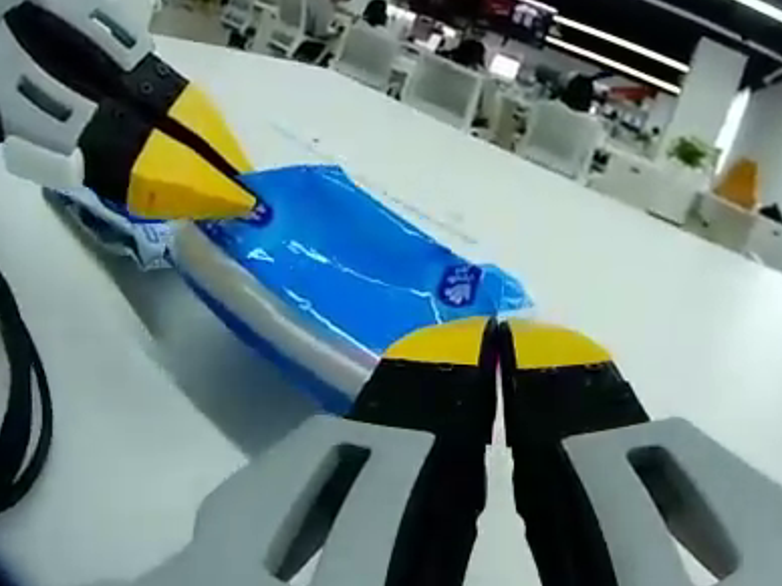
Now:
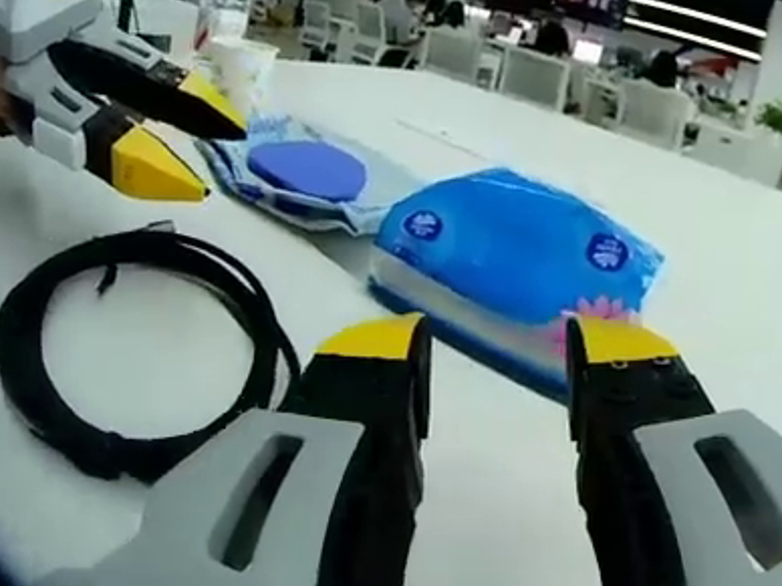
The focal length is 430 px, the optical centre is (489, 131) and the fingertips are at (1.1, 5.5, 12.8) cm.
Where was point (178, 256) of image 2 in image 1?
out of view
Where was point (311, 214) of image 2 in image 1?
[108, 234]
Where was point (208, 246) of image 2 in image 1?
out of view
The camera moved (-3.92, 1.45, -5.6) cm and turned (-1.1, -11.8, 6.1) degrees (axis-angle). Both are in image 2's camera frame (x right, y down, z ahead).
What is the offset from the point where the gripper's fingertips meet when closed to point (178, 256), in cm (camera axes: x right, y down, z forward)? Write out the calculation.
Same point in image 1: out of view, so can't triangulate
Depth ≈ 15.6 cm
Right of the camera ≈ -14.7 cm
Down from the camera ≈ 5.9 cm
Offset = (right, down, depth) − fingertips = (-14.7, 5.9, 15.6) − (1.1, 5.5, 12.8) = (-15.8, 0.4, 2.8) cm
Would closing now pinch that exact spot? no
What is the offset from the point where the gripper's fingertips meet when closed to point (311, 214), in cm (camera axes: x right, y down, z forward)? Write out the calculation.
Same point in image 1: (108, 234)
Lens distortion: too large to triangulate
Depth ≈ 23.7 cm
Right of the camera ≈ -10.6 cm
Down from the camera ≈ 4.9 cm
Offset = (right, down, depth) − fingertips = (-10.6, 4.9, 23.7) − (1.1, 5.5, 12.8) = (-11.7, -0.6, 10.9) cm
Would closing now pinch that exact spot? no
